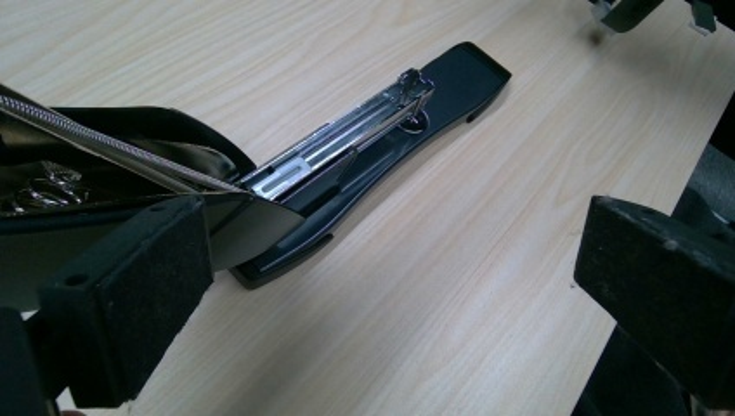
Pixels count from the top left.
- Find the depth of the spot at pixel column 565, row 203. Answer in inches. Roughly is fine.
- 10 in
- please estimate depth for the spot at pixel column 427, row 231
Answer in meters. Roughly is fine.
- 0.22 m
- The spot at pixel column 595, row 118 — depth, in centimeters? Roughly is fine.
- 29 cm
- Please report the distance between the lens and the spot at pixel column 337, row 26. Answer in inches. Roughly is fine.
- 11 in
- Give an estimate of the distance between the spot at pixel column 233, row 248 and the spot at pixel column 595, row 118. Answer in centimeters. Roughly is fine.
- 29 cm
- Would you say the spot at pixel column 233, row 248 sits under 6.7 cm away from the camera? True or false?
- False
